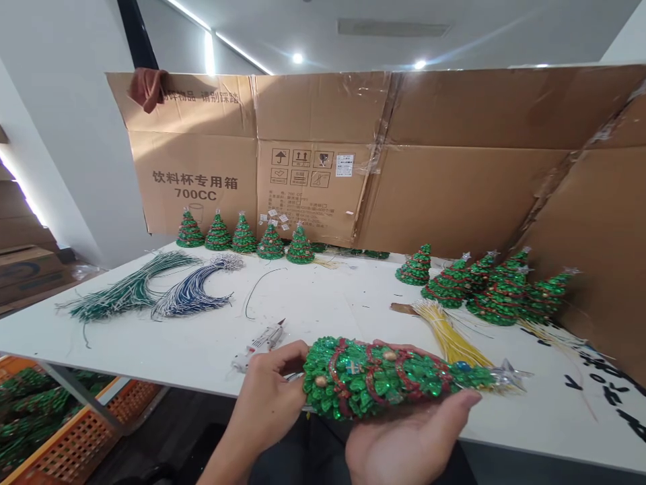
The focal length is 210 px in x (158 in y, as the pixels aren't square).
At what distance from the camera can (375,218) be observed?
757 millimetres

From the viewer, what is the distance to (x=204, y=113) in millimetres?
633

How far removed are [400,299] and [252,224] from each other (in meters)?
0.612

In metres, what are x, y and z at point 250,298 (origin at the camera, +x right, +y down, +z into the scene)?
(-0.184, 0.187, 0.525)

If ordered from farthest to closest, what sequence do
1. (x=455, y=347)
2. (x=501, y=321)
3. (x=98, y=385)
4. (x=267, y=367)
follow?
(x=98, y=385), (x=501, y=321), (x=455, y=347), (x=267, y=367)

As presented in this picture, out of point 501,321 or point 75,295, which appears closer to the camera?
point 75,295

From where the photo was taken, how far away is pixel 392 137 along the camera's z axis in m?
0.618

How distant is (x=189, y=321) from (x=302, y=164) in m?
0.649

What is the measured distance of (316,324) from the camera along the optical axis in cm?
47.7

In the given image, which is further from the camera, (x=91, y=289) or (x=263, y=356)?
(x=91, y=289)

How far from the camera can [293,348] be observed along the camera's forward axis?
257mm

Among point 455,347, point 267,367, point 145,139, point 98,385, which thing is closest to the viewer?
point 267,367

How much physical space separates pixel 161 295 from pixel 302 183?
58.8 centimetres

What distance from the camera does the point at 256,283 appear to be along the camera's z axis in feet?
1.946

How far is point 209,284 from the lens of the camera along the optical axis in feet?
1.838

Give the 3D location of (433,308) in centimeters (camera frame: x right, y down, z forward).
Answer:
(26.0, 20.7, 53.3)

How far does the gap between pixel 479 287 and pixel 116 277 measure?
1.003 meters

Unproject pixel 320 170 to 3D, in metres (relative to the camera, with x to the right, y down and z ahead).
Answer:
(-0.011, -0.305, 0.685)

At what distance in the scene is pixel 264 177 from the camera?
0.733 m

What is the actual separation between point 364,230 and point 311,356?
0.605 m

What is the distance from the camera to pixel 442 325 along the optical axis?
0.488 meters

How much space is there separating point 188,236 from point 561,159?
1148mm
